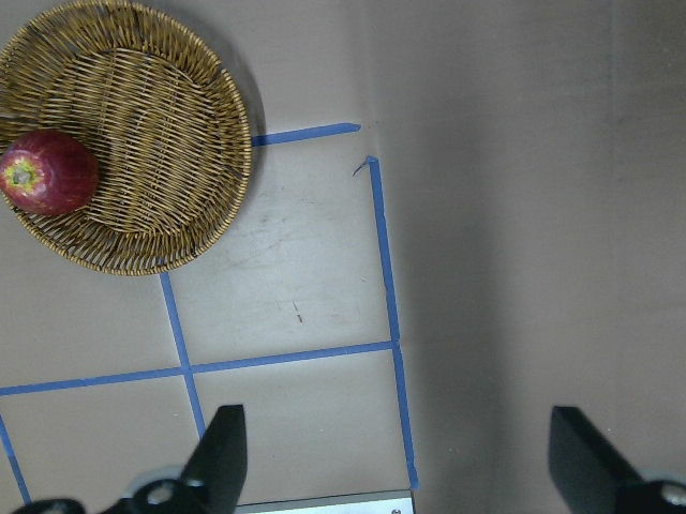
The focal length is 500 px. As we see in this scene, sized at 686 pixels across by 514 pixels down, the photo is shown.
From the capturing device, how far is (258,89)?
1.581 feet

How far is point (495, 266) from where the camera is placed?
0.521 m

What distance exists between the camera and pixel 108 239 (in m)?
0.507

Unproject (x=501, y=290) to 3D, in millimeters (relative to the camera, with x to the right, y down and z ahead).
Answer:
(163, 37, 527)

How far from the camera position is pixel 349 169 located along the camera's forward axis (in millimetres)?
499

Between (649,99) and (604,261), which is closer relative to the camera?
(649,99)

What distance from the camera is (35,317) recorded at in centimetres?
54.3

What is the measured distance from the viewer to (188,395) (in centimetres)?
56.4

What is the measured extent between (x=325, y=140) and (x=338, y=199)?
60 mm

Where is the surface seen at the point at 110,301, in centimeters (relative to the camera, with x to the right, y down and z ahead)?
(-25.7, 5.0, 53.7)

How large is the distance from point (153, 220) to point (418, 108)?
0.290 m

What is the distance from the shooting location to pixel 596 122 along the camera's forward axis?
1.587 feet

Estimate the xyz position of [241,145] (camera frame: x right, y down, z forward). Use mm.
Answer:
(-99, -103, 463)

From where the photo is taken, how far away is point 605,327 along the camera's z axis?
535mm

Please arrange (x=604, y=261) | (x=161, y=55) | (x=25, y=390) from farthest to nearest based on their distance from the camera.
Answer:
(x=25, y=390) > (x=604, y=261) > (x=161, y=55)

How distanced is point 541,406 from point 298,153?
0.388m

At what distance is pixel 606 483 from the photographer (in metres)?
0.112

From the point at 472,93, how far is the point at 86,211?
404mm

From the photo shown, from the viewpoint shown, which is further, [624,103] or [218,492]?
[624,103]

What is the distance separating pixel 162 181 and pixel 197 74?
0.111m

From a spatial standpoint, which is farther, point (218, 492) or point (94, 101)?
point (94, 101)

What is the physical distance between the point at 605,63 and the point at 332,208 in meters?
0.295

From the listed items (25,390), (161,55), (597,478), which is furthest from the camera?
(25,390)
